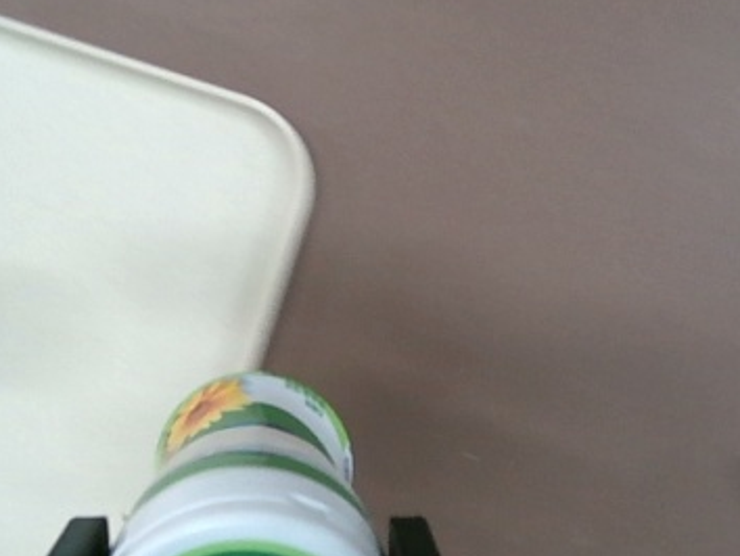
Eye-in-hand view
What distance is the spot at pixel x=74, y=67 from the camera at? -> It's roughly 0.303 m from the lens.
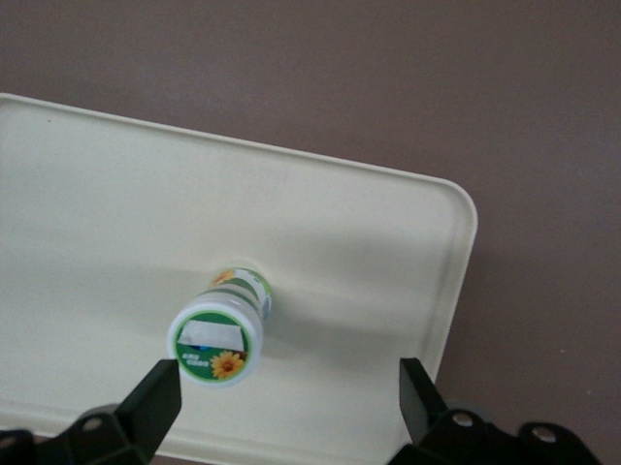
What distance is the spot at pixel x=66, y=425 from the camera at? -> It's roughly 0.312 m from the lens.
